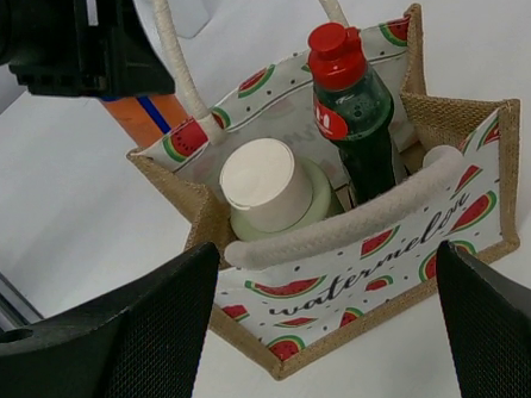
estimated width of the red cap at x=337, y=61: 2.9 cm
the cream cap at x=267, y=188 depth from viewpoint: 26.5 cm
